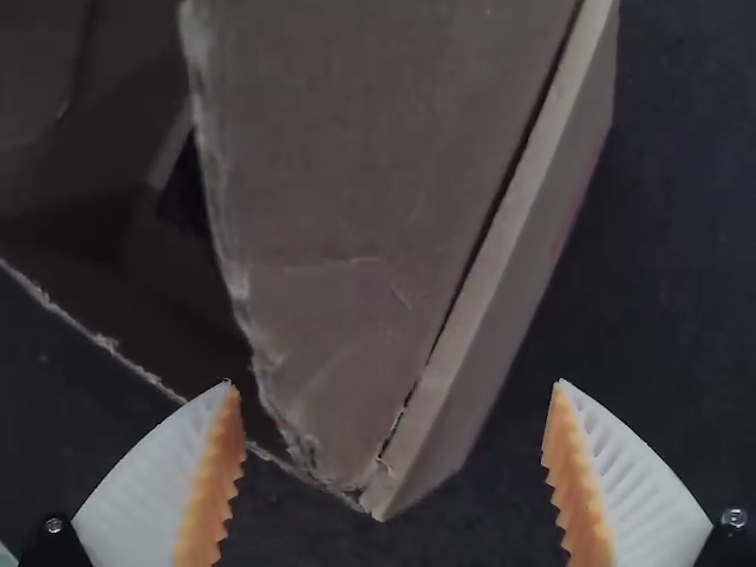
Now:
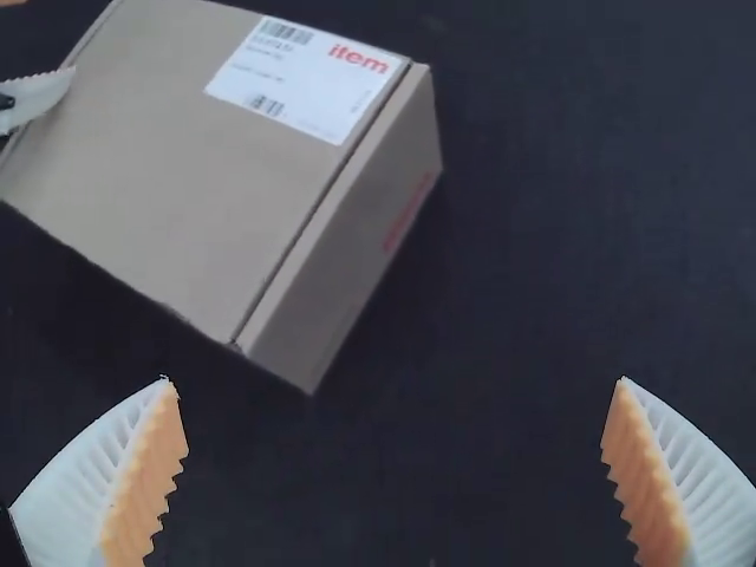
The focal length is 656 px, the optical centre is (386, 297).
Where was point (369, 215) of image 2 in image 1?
[543, 231]
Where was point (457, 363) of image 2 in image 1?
[656, 402]
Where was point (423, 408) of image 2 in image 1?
hidden
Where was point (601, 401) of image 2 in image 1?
out of view
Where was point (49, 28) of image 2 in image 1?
out of view
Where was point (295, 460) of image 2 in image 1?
[445, 543]
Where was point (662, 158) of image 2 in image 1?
out of view
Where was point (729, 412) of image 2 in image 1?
out of view
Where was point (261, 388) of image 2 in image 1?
hidden
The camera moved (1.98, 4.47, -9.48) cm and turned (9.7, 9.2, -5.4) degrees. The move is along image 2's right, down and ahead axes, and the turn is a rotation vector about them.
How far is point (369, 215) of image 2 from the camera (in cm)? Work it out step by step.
In image 1: (543, 231)
Lens distortion: small
Corrected for the turn = (543, 231) rotated by (-9.7, -9.2, 5.4) degrees = (435, 352)
Shift in y = 352 - 215 = 137 px
Pixels from centre = 352 - 297 = 55 px
Depth = (focal length * move down - pixels from centre * move ahead) / shift = (656 * 4.47 - 55 * (-9.48)) / 137 = (2932.32 - (-521.4)) / 137 = 3453.72 / 137 = 25.2 cm
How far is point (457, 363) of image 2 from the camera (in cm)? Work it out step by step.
In image 1: (656, 402)
Lens distortion: too large to triangulate
Estimated depth: about 29.1 cm
